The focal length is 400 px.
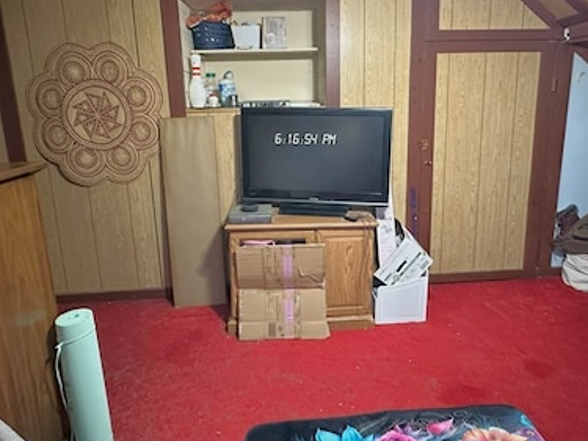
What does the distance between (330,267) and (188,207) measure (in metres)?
1.04

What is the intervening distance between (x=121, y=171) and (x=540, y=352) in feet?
9.07

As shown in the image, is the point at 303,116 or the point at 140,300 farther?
the point at 140,300

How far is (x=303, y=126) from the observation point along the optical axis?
249 centimetres

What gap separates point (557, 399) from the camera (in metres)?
1.91

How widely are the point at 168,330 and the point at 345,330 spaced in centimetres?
110

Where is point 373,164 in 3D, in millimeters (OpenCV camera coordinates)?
(513, -371, 2483)

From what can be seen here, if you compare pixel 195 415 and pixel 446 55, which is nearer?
pixel 195 415

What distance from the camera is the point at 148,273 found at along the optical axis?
2.92 m

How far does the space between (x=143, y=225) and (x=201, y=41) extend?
1.32 meters

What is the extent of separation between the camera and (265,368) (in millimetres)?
2201

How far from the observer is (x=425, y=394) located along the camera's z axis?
197cm

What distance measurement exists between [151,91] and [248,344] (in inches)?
66.8

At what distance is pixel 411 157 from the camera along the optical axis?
9.06ft

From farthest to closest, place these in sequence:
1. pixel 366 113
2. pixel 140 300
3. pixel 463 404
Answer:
1. pixel 140 300
2. pixel 366 113
3. pixel 463 404

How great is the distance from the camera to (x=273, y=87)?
2.83 meters

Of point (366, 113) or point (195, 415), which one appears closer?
point (195, 415)

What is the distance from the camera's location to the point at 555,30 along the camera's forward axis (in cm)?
255

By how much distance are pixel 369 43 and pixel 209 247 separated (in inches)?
69.4

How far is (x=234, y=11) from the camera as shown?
2.71 meters

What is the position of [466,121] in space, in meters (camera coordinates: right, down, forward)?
(1.23, -0.71, 2.72)

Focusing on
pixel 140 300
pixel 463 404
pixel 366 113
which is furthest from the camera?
pixel 140 300

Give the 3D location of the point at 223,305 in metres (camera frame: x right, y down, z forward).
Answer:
(-0.49, 0.57, 2.87)
